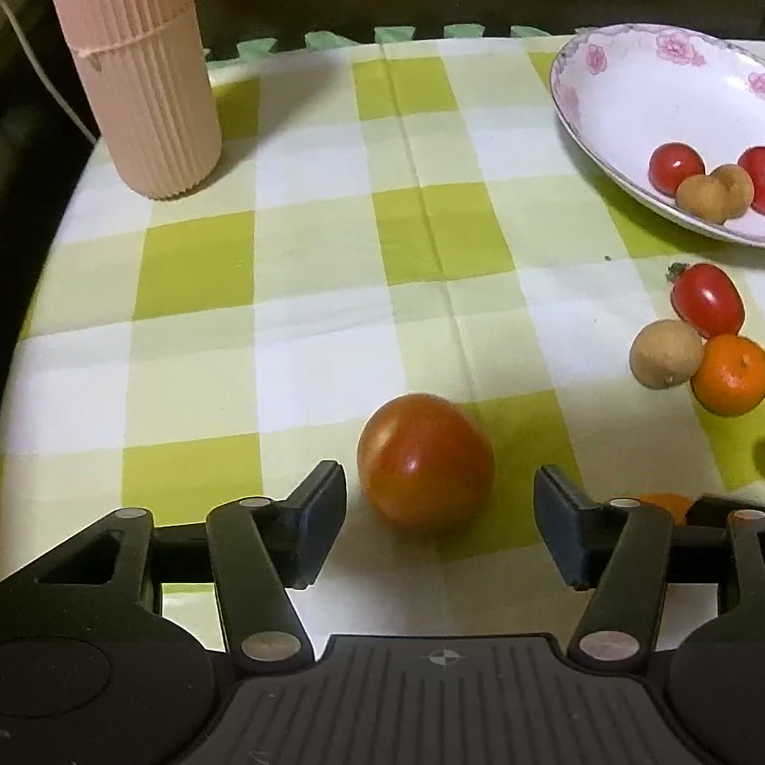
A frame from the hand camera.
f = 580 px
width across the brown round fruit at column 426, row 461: 0.039 m
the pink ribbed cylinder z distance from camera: 0.206 m
